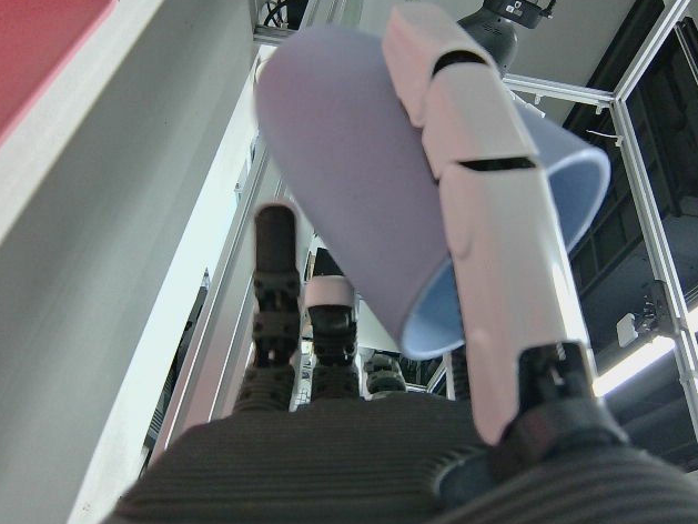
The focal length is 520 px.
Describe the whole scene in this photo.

A robotic hand with black and white fingers is seen up close, with a pale lavender cup with a light blue inside tilted against its white-covered digit. Behind it are metal frames, a dark ceiling area and a bright strip light. A gray and white surface edge with a patch of red runs along the left side.

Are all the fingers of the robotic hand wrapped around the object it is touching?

No, some of the dark fingers are extended away from it.

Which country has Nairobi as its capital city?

Kenya

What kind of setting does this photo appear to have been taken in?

It looks like an indoor workshop or lab with metal framing and a bright ceiling light.

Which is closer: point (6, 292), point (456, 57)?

point (456, 57)

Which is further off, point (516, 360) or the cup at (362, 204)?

the cup at (362, 204)

